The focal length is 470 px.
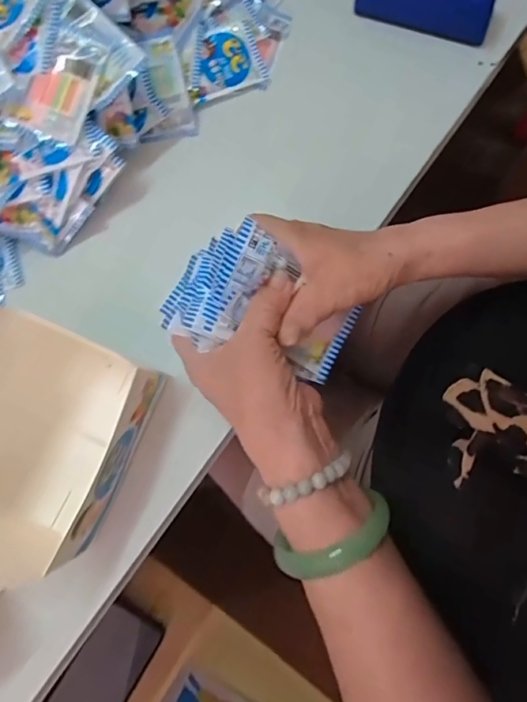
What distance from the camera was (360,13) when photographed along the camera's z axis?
458mm

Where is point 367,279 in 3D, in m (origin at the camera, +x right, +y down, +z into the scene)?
(0.074, -0.052, 0.320)

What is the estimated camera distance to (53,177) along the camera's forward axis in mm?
408

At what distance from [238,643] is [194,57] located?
0.66 meters

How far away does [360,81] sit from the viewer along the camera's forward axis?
0.46 metres

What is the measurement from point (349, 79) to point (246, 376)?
35.9 centimetres

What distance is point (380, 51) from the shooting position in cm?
44.7

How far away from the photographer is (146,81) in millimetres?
432

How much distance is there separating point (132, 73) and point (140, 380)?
264mm

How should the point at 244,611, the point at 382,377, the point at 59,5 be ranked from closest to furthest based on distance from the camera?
1. the point at 59,5
2. the point at 382,377
3. the point at 244,611

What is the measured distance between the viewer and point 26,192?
0.42 metres

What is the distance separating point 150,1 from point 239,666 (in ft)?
2.39

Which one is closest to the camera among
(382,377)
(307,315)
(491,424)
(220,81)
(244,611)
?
(491,424)

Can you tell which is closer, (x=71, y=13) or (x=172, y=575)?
(x=71, y=13)

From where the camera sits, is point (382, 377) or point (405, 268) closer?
point (405, 268)

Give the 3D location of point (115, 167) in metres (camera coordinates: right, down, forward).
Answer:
(-0.136, -0.174, 0.423)

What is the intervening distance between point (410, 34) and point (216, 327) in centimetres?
40.8

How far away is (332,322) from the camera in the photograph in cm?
34.8

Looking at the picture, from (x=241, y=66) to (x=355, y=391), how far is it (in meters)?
0.39

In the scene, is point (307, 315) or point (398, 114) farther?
point (398, 114)

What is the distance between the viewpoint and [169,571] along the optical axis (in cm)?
65.0

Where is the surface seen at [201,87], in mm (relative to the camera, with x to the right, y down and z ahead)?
(-65, -279, 453)

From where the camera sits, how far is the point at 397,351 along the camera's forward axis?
0.53 meters
